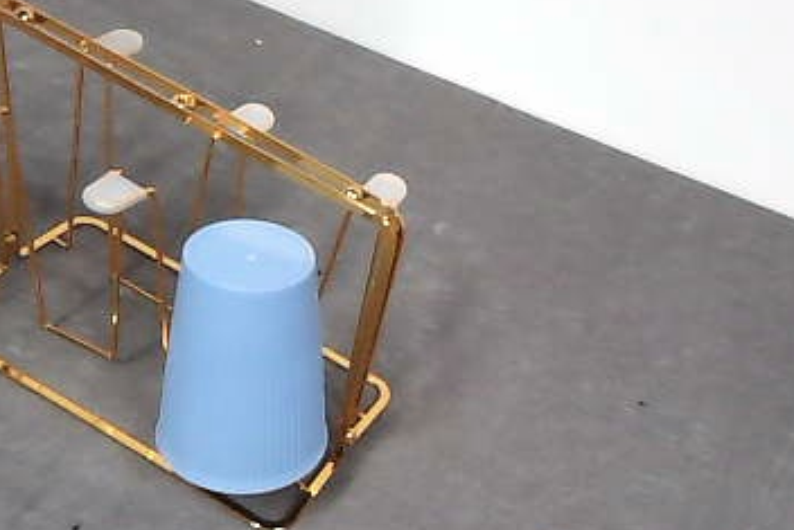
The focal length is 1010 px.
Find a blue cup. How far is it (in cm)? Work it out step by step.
Location: (242, 395)
Opposite edges: (241, 219), (241, 492)
Size in the image = 492 − 219 = 273 px
Physical size ≈ 12.9 cm
Distance from the camera = focal length × physical size ÷ size in the image = 1010 × 12.9 ÷ 273 = 47.7 cm
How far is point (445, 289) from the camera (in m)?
0.67
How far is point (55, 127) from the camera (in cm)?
68.1
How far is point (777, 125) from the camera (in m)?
0.80
